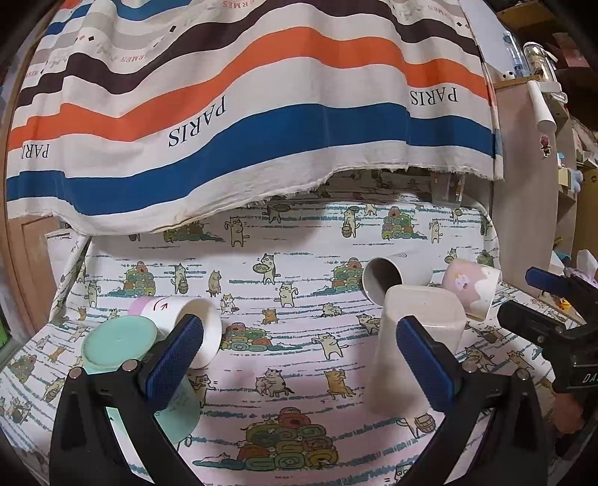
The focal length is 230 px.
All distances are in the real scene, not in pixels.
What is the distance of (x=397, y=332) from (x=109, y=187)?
0.408 meters

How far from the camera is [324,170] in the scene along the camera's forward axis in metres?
0.296

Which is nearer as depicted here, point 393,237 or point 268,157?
point 268,157

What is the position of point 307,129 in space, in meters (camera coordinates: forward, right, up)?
(0.257, 0.012, 0.149)

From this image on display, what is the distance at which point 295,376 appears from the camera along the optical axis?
20.6 centimetres

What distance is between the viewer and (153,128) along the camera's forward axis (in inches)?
11.26

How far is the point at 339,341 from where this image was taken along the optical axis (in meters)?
0.262

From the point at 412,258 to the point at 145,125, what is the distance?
49.4 cm

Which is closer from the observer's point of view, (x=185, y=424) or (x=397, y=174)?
(x=185, y=424)

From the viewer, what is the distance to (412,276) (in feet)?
1.027

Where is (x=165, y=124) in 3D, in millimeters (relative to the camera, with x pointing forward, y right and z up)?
(289, -216, 205)

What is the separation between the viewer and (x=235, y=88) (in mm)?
244

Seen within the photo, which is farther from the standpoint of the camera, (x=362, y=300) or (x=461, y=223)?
(x=461, y=223)

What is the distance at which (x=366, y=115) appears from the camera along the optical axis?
30.8 cm

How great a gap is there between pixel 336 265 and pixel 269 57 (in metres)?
0.350

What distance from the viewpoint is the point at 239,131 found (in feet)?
0.804

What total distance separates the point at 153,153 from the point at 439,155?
1.719 feet

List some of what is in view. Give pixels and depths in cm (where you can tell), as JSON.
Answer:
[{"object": "pink band", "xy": [137, 305]}, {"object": "cat-print cloth", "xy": [299, 359], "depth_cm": 23.2}, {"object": "pink-and-white cup", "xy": [472, 286], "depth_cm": 25.8}, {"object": "striped cloth", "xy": [243, 111], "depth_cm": 24.1}, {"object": "plain white cup", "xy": [395, 279]}, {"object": "mint cup", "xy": [123, 359]}]
